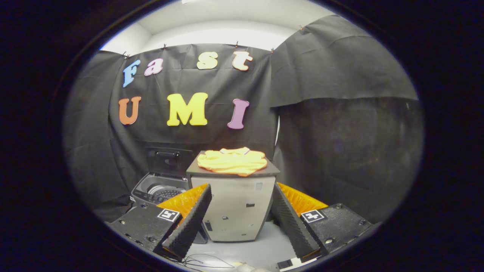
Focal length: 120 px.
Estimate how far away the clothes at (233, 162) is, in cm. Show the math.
Physical size ≈ 29.2 cm
Edges: (197, 165), (266, 160)
Apparent size = √((266 − 197)² + (165 − 160)²) = 69 px
Distance = focal length × physical size ÷ apparent size = 120 × 29.2 ÷ 69 = 50.8 cm
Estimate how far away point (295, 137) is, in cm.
81.7
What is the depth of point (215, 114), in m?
0.979
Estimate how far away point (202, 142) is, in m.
1.001
